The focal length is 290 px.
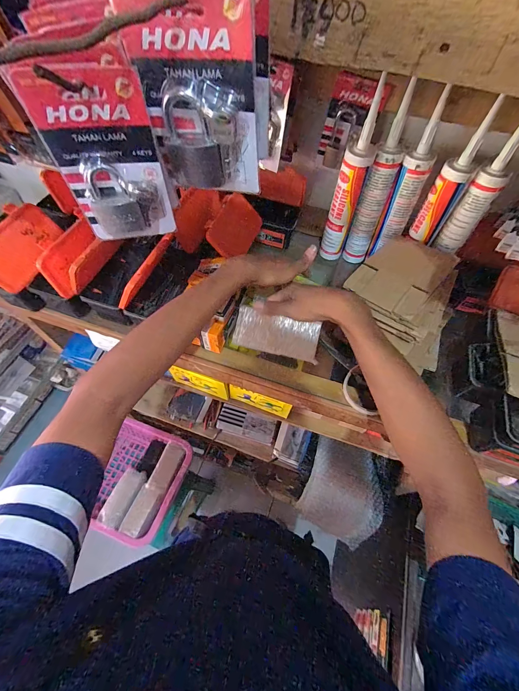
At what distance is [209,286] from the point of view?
383 millimetres

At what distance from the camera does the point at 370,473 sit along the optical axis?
0.761 meters

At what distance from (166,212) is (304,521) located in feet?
2.495

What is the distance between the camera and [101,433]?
314 millimetres

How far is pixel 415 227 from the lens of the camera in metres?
0.528

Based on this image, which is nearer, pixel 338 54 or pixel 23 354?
pixel 338 54

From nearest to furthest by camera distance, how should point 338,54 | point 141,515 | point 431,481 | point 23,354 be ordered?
point 338,54, point 431,481, point 141,515, point 23,354

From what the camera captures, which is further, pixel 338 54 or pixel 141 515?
pixel 141 515

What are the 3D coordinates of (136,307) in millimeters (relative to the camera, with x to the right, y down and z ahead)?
(-211, -65, 494)

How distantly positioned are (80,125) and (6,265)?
394mm

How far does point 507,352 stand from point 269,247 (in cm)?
45.8

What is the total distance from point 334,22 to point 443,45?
0.244 ft

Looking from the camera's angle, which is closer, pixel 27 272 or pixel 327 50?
pixel 327 50

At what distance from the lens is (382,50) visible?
0.202m

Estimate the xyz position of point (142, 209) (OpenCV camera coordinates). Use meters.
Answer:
(-0.087, -0.101, 0.216)

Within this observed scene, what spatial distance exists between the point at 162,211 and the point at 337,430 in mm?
630

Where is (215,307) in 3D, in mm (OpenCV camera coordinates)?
(-61, -53, 400)

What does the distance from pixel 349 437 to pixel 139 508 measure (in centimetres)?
64.9

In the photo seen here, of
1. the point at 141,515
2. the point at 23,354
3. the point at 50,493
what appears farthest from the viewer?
the point at 23,354

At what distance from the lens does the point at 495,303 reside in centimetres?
50.4

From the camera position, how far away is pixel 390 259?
49.0cm

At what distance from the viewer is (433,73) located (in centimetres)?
20.4

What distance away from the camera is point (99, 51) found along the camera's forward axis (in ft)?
0.519
